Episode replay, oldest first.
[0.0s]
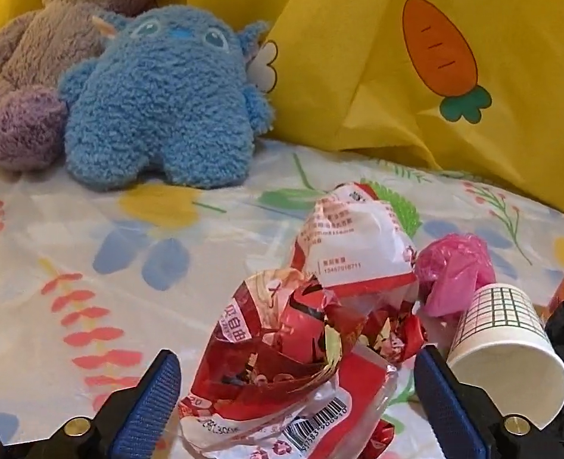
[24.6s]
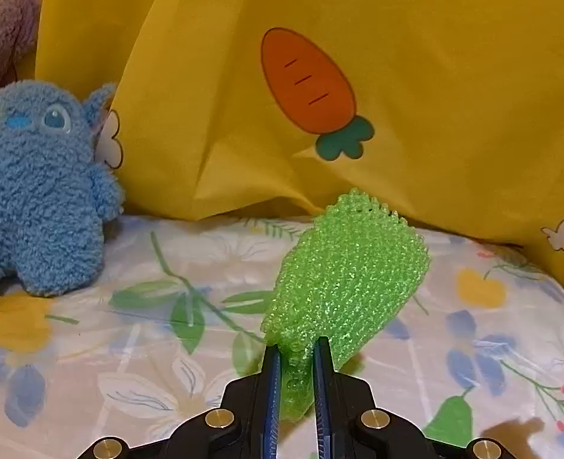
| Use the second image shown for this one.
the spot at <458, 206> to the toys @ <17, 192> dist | 0.436 metres |
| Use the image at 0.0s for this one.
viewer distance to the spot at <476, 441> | 0.062 metres |
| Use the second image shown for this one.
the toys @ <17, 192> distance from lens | 0.216 metres |
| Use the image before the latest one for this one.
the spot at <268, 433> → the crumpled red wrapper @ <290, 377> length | 0.035 metres |
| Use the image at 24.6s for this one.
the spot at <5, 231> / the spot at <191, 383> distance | 0.182 metres |
